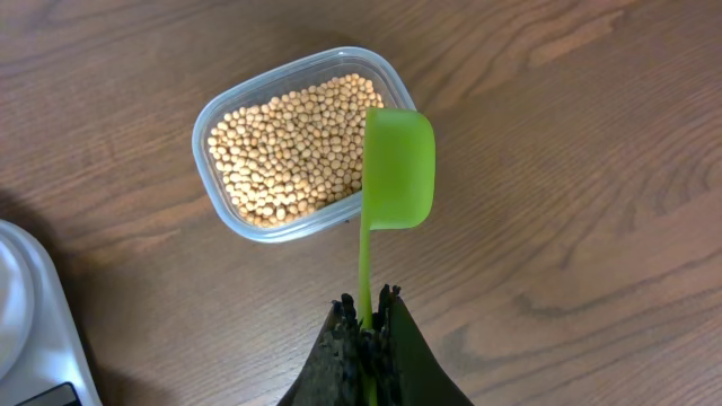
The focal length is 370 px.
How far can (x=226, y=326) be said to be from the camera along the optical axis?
0.305 m

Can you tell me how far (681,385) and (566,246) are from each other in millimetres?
149

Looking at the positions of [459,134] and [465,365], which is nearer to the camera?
[465,365]

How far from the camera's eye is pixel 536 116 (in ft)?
1.147

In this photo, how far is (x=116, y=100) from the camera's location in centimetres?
33.5

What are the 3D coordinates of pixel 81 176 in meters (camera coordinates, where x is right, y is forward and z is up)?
(-0.245, 0.322, 0.022)

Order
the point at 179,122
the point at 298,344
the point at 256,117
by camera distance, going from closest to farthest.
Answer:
the point at 256,117 → the point at 298,344 → the point at 179,122

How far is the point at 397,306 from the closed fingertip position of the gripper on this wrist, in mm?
17

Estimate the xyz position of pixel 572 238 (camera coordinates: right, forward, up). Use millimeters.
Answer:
(195, 331, -34)

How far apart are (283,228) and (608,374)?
0.994 ft

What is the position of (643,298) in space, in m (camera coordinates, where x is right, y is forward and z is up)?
(0.256, 0.324, -0.087)

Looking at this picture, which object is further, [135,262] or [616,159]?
[616,159]

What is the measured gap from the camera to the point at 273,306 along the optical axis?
31.0cm

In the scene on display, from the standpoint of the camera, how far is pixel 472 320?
1.032ft

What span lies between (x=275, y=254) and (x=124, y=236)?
132 millimetres

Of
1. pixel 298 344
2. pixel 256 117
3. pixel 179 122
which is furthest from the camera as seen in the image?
pixel 179 122

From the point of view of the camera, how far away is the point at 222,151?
266 millimetres

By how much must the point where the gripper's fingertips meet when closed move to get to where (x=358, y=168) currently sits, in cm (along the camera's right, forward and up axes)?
(0.1, 18.7, 6.0)

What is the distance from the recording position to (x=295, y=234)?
25.2 cm

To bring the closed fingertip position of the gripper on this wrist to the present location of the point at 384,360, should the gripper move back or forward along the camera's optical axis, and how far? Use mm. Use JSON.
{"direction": "back", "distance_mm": 25}

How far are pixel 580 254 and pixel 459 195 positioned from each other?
0.121 meters

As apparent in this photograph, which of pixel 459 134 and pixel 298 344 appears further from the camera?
pixel 459 134

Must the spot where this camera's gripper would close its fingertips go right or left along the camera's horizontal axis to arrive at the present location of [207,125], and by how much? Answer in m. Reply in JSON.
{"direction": "left", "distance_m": 0.108}

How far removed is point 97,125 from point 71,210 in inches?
3.11

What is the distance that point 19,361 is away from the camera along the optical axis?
0.272 meters

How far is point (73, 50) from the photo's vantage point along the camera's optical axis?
1.123 ft

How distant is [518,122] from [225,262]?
0.298 meters
